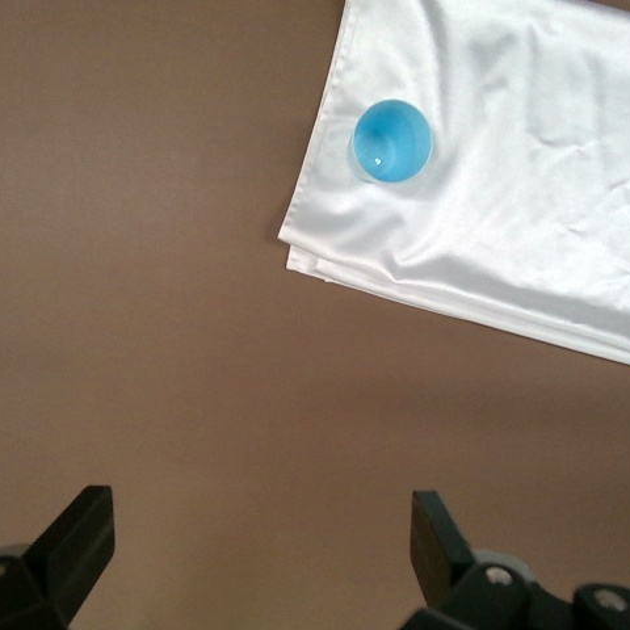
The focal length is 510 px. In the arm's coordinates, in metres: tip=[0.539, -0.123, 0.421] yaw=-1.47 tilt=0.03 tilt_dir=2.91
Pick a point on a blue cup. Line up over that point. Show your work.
Blue cup: at (391, 138)
Spot straight below the gripper: (291, 330)
Error right in the picture ≈ 0.105 m
Error up in the picture ≈ 0.198 m
Picture right, in the arm's axes = (cos(yaw), sin(yaw)) = (cos(-1.47), sin(-1.47)) = (0.101, -0.995)
Picture up, in the arm's axes = (-sin(yaw), cos(yaw)) = (0.995, 0.101)
Move = error right · picture right + error up · picture up = 0.105 · (0.101, -0.995) + 0.198 · (0.995, 0.101) = (0.208, -0.084) m
Goal = tip + move = (0.539, -0.123) + (0.208, -0.084) = (0.747, -0.207) m
Distance to move = √(0.208² + (-0.084)²) = 0.224 m
Lined up to begin with (within 0.02 m)? 0.224 ≥ 0.02, so no
